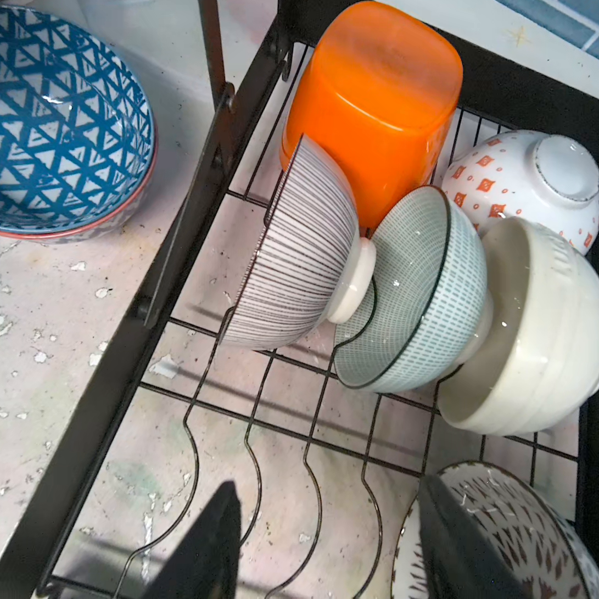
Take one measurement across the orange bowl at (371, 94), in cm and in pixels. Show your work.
Physical span ≈ 9.0 cm
Edges: (299, 84), (441, 150)
Span in the image = √((441 - 299)² + (150 - 84)²) = 157 px
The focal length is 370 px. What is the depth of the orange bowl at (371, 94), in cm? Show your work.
Distance = focal length × physical span / span in the image = 370 × 9.0 / 157 = 21.2 cm
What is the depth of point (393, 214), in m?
0.238
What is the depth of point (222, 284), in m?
0.261
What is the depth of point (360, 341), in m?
0.221
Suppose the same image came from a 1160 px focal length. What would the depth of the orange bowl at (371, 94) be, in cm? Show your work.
Distance = focal length × physical span / span in the image = 1160 × 9.0 / 157 = 66.5 cm
